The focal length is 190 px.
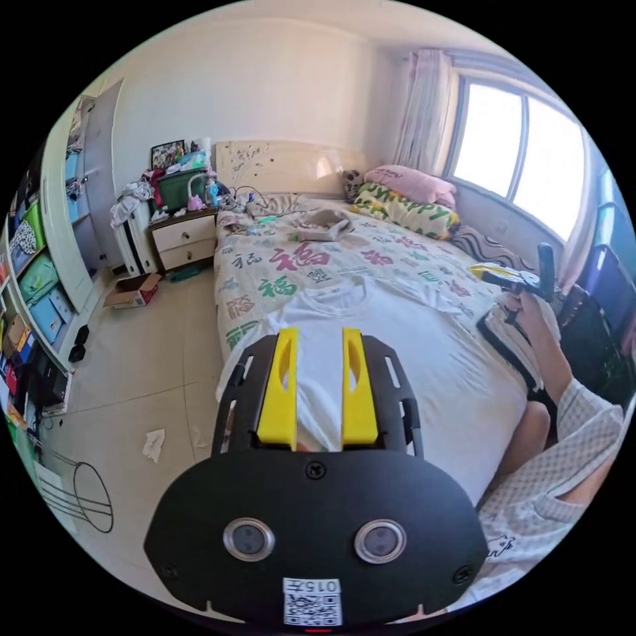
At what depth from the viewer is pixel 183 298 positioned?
1249 mm

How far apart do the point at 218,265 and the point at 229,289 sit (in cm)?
23.6

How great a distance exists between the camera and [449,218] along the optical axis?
4.042ft

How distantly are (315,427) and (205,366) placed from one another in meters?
0.87

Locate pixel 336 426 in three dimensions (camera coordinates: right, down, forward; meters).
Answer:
(0.024, 0.178, 0.292)

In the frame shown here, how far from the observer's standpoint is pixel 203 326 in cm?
108.1

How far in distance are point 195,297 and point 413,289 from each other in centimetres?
148.8

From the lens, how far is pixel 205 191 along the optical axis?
1.23 meters

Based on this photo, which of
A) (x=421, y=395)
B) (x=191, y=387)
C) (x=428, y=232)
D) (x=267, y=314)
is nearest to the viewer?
(x=421, y=395)

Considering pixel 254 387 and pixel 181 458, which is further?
pixel 181 458

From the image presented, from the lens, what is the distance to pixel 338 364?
0.39 m

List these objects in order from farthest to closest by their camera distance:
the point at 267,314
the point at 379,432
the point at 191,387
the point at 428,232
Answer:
the point at 428,232 → the point at 191,387 → the point at 267,314 → the point at 379,432

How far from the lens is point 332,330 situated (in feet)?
1.51

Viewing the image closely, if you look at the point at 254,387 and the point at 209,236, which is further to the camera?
the point at 209,236

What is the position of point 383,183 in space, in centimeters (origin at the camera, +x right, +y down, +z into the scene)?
(65.0, -147.3, 155.6)

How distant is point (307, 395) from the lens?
1.093 ft

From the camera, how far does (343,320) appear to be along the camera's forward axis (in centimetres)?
49.1

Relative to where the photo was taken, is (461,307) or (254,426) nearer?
(254,426)

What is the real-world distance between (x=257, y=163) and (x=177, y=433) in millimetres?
2379

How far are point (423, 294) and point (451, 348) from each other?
0.26 meters

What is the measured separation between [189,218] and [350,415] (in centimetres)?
178.8

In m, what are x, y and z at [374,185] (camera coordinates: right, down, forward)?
(0.572, -1.505, 1.642)

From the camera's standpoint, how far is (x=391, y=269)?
754 millimetres
